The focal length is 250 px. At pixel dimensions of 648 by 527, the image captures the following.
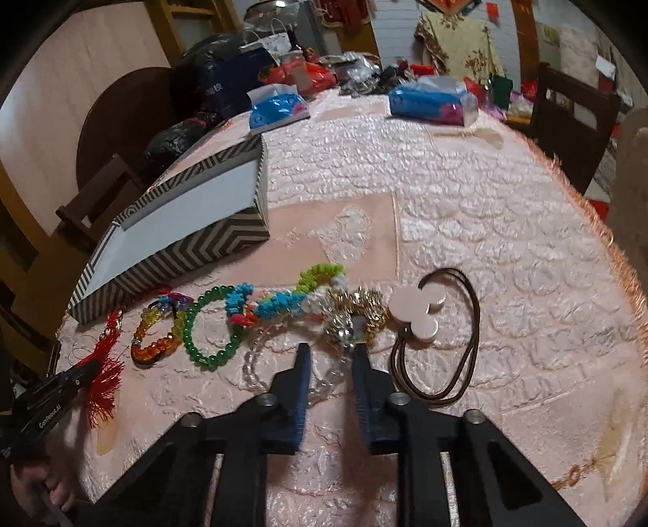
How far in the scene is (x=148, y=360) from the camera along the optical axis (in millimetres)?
162

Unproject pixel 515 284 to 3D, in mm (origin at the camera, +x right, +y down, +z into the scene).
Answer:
(123, -2, 128)

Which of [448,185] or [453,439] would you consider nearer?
[453,439]

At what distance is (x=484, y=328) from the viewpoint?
0.120m

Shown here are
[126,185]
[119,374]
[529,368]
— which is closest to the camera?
[529,368]

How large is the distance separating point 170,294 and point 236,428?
0.157 metres

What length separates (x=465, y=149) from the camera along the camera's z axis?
23.7 cm

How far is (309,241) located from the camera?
0.640 feet

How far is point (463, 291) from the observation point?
5.39 inches

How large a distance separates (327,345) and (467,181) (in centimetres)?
20.2

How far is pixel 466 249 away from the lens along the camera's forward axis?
0.154 m

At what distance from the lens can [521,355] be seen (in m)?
0.103

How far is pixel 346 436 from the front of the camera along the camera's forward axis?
4.20 inches

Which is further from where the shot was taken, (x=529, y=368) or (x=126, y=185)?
(x=126, y=185)

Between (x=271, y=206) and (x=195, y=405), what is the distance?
196 millimetres

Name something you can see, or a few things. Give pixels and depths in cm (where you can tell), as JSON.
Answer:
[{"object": "clear bead bracelet", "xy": [254, 365]}, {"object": "gold brooch", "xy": [364, 312], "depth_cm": 13.6}]

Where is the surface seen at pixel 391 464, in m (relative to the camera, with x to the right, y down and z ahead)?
(0.031, 0.083, 0.093)

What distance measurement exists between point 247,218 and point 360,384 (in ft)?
0.500
